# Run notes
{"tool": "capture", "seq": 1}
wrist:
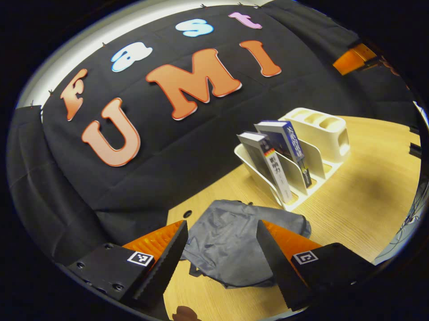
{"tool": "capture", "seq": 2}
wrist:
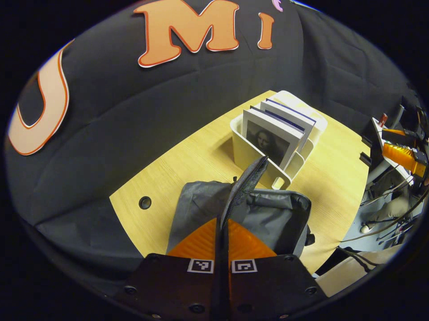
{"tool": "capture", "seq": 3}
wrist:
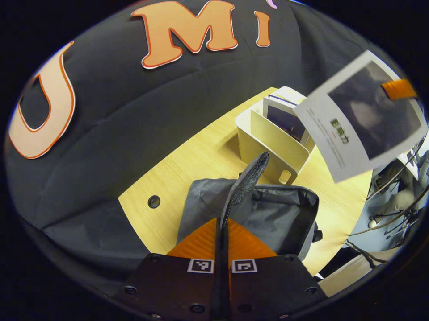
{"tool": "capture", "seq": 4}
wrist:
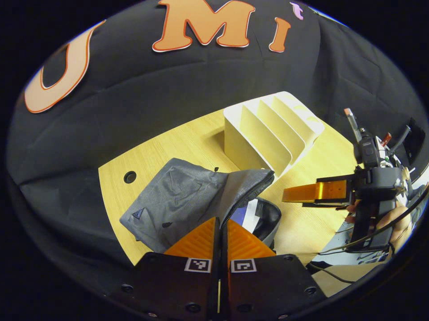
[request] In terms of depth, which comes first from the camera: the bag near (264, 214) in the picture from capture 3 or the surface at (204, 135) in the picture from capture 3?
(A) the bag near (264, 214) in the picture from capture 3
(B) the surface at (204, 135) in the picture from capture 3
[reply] A
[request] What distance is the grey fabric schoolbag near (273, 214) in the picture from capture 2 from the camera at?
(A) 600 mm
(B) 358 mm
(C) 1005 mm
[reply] B
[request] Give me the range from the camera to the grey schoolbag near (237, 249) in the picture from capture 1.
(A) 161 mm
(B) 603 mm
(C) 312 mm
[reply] C
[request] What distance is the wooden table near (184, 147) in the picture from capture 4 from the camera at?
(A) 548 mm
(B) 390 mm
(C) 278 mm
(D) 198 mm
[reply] A
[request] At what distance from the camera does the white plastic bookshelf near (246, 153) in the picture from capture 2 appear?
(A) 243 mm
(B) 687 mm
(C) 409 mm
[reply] C
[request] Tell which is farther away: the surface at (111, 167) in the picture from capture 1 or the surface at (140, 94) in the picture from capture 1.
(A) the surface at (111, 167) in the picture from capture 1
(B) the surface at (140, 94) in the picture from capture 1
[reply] A
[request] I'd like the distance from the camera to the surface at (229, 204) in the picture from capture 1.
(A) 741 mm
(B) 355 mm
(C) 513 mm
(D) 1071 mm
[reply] C
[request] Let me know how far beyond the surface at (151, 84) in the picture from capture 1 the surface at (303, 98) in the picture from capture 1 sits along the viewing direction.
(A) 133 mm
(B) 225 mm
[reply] A
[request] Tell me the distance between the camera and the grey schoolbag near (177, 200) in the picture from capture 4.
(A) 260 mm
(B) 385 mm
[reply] B
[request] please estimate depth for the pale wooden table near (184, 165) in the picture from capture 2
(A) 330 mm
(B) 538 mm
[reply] B
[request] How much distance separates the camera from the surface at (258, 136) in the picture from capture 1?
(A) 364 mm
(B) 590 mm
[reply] A
